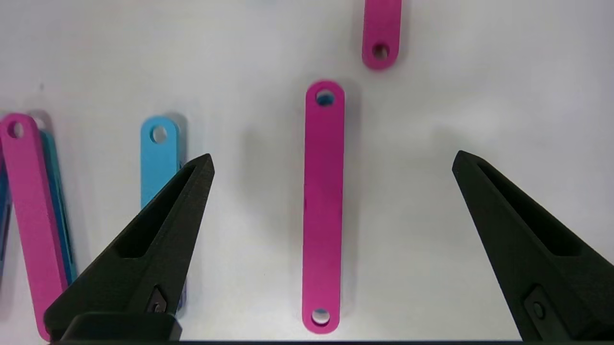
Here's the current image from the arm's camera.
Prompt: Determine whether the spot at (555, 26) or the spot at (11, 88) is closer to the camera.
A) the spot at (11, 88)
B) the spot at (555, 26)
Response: B

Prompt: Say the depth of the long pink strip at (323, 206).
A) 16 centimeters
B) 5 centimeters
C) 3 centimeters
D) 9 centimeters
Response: A

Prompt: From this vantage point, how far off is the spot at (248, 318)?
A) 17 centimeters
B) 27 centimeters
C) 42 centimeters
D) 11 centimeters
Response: A

